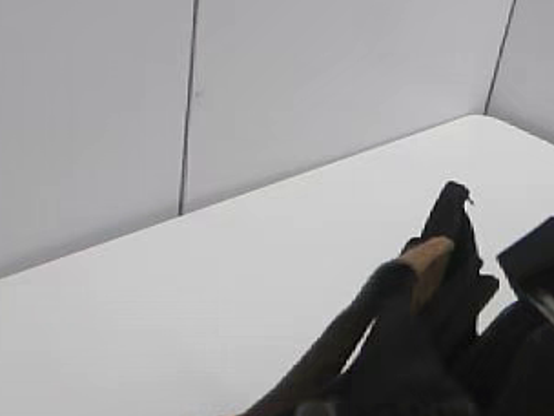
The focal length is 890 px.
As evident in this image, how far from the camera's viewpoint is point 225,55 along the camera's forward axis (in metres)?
0.608

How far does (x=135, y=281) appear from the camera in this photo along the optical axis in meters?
0.559

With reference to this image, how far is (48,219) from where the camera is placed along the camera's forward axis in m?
0.566

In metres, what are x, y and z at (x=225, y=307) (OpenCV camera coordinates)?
(-0.031, 0.060, 0.545)

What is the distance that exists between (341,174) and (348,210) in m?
0.054

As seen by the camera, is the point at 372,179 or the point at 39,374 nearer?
the point at 39,374

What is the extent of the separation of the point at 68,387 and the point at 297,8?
31.0 centimetres

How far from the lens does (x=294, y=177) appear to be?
0.696 m

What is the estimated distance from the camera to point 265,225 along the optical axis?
0.630 metres

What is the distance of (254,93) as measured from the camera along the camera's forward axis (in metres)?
0.645

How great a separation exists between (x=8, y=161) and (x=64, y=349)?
11.2 cm

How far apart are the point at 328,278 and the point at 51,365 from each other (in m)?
0.183

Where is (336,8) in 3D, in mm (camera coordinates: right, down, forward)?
(44, -148, 665)

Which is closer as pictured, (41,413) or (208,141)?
(41,413)

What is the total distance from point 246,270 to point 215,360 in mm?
90

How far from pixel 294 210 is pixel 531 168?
23.4 centimetres

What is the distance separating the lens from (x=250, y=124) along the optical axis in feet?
2.157

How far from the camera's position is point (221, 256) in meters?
0.592

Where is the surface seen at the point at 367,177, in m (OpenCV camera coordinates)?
(0.071, -0.024, 0.703)

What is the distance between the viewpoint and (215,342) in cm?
51.6

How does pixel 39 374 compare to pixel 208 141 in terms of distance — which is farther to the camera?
pixel 208 141
